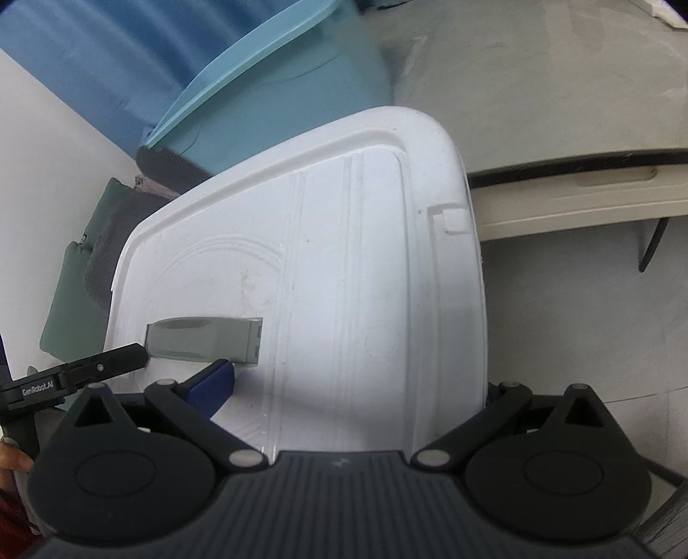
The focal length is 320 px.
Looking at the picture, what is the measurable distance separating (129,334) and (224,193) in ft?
0.451

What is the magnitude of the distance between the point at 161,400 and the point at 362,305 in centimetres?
7.2

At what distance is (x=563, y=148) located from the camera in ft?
0.654

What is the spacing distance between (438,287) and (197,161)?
0.307 meters

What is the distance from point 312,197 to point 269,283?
4.2cm

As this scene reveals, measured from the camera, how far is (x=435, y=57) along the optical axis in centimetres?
35.7

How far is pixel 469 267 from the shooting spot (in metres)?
0.091

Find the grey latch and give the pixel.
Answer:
(202, 340)

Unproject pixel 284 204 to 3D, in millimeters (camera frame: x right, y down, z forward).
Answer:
(-29, -40, 146)

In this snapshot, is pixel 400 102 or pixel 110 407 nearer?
pixel 110 407

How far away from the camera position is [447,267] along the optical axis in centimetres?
9.4

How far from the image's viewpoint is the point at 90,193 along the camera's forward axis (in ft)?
3.506

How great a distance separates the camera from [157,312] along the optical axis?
0.188 metres

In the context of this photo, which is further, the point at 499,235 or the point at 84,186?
the point at 84,186

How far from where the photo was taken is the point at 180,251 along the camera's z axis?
0.189 m

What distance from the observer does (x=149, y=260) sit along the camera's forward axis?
215 millimetres

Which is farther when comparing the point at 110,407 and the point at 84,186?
the point at 84,186

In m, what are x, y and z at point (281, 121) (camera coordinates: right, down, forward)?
(-0.056, -0.147, 0.248)
